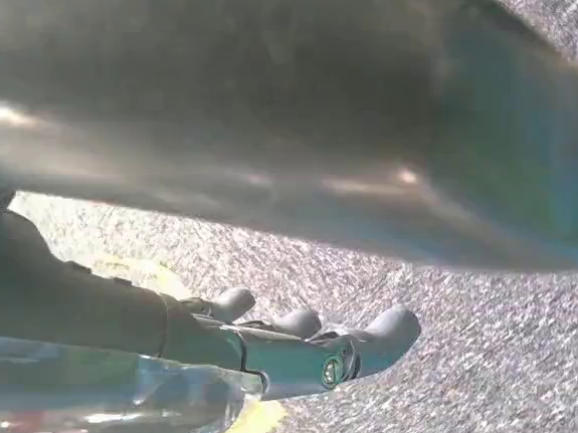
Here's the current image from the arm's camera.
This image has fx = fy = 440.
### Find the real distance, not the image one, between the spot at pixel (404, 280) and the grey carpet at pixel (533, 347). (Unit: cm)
~17.6cm

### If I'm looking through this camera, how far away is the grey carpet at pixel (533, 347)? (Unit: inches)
~20.8in

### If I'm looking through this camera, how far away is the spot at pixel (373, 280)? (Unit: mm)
~615mm

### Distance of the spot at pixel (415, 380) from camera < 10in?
Nope

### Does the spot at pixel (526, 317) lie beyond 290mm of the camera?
Yep

